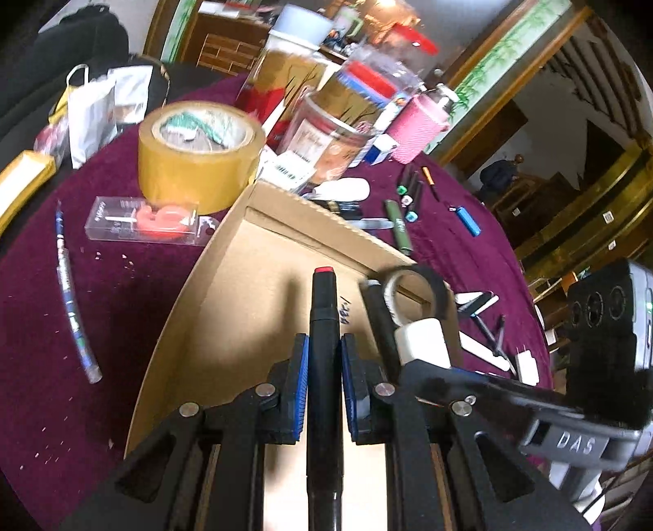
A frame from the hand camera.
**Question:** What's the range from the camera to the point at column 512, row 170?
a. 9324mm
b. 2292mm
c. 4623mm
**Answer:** b

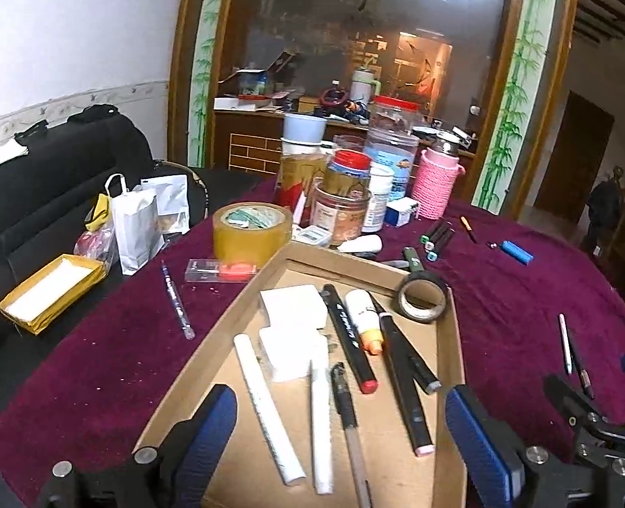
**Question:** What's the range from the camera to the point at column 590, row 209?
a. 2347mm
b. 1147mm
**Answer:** a

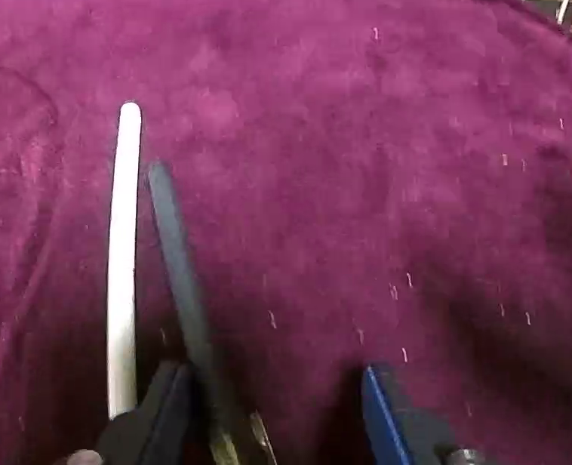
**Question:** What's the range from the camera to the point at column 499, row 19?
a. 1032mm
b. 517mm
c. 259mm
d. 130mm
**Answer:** c

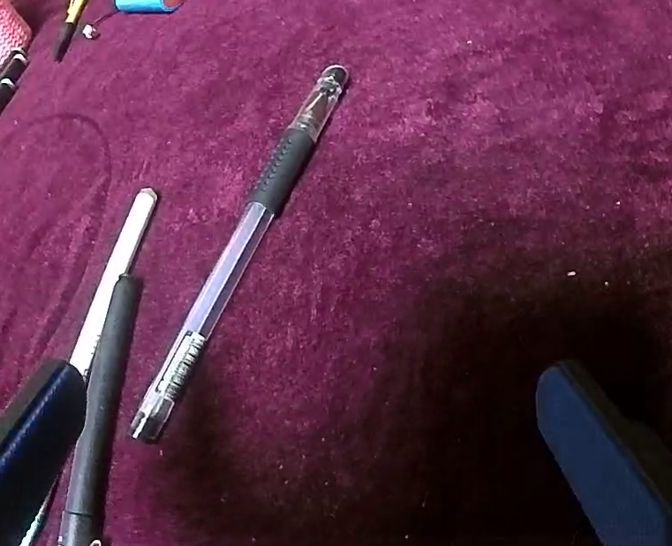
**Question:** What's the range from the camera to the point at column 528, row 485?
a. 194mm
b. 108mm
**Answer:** b

